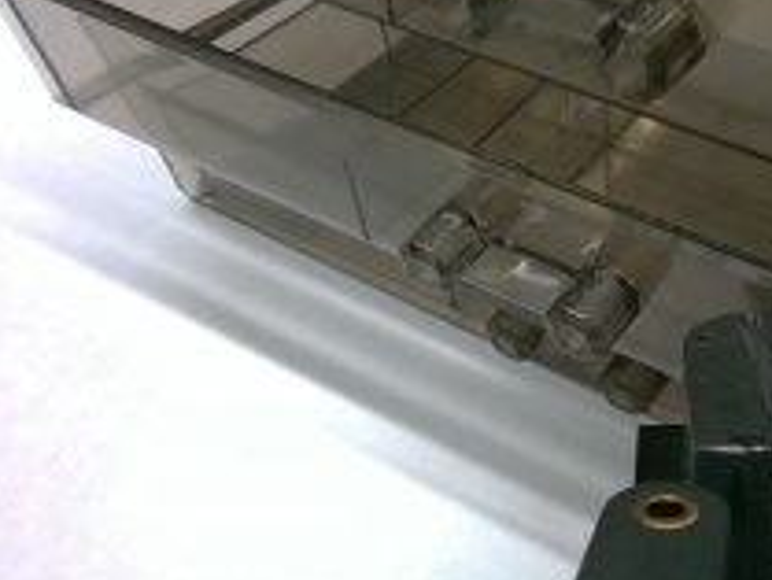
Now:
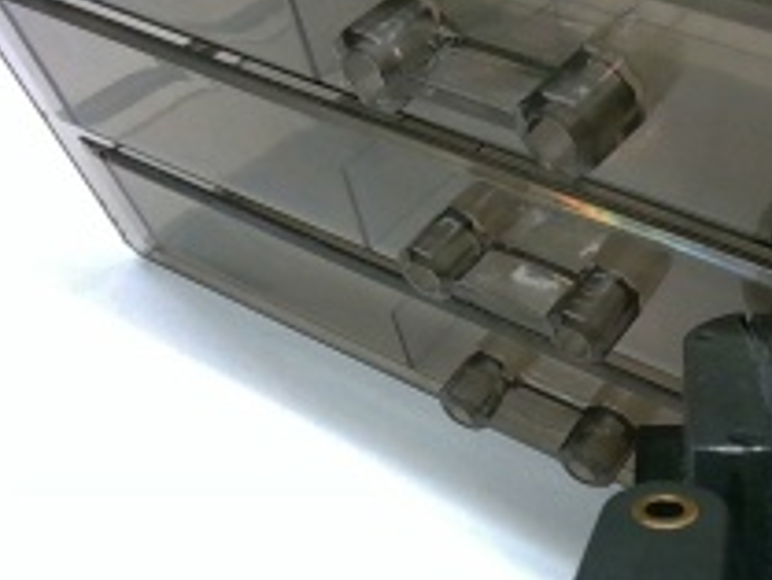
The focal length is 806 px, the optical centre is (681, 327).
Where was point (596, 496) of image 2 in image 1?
[628, 431]
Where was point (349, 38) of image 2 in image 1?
out of view
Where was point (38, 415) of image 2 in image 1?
[100, 343]
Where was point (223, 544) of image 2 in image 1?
[278, 464]
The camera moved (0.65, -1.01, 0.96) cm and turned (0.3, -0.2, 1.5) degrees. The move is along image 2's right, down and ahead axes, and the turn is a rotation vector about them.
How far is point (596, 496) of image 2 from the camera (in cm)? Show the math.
Match in image 1: (628, 431)
Lens distortion: small
Corrected for the turn = (628, 431) rotated by (-0.3, 0.2, -1.5) degrees = (634, 437)
Shift in y = 437 - 496 = -59 px
Pixels from centre = 437 - 327 = 110 px
Depth = (focal length * move down - pixels from centre * move ahead) / shift = (806 * (-1.01) - 110 * 0.96) / (-59) = (-814.06 - 105.6) / (-59) = -919.66 / (-59) = 15.6 cm
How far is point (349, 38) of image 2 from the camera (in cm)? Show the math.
Match in image 1: out of view, so can't triangulate
Estimated depth ≈ 9.2 cm
